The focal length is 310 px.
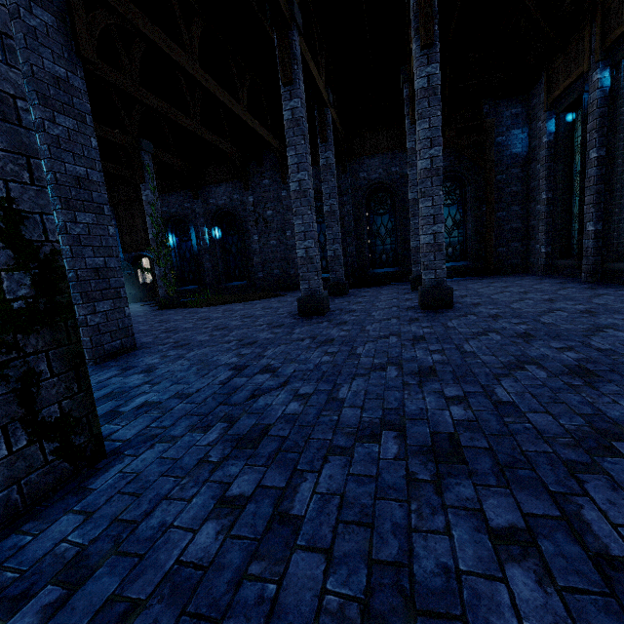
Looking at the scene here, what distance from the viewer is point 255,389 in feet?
12.1

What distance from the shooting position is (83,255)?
5.32m

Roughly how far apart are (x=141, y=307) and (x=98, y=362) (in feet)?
36.7

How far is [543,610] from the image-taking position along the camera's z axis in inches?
46.8

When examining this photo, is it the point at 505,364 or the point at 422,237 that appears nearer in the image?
the point at 505,364

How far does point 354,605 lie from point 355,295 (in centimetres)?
1047

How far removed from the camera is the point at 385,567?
1.41m

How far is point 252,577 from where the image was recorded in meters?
1.43

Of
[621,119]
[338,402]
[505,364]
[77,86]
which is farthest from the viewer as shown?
[621,119]

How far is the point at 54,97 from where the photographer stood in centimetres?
500

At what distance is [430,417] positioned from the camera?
263cm

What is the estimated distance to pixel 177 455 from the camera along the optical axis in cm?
245

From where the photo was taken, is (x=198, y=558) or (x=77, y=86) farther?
(x=77, y=86)

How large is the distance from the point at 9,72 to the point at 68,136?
4.03m

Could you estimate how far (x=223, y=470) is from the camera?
222cm

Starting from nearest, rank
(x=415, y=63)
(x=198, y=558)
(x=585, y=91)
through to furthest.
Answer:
(x=198, y=558)
(x=415, y=63)
(x=585, y=91)

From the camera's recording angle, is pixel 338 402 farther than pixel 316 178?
No

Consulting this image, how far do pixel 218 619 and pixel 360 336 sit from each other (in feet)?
14.8

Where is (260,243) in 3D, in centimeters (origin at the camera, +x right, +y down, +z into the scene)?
(-268, -360, 1636)

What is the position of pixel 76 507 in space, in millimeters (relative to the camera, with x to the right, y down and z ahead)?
(-1506, 1251, 1996)

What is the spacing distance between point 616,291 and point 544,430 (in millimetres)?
7546

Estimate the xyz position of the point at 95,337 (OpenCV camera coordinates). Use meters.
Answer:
(-3.79, 0.45, 5.45)

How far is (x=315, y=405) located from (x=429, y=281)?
528 cm
